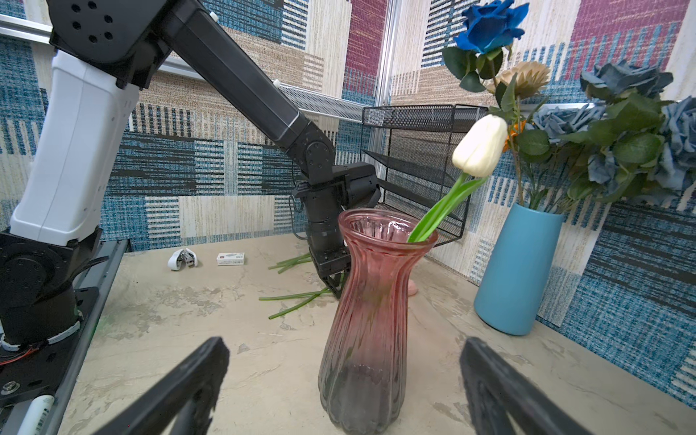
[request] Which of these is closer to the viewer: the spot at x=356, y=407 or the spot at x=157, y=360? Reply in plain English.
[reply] The spot at x=356, y=407 is closer.
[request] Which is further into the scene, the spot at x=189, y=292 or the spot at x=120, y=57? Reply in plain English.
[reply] The spot at x=189, y=292 is further.
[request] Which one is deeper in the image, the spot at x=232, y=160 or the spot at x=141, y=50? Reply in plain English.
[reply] Looks like the spot at x=232, y=160.
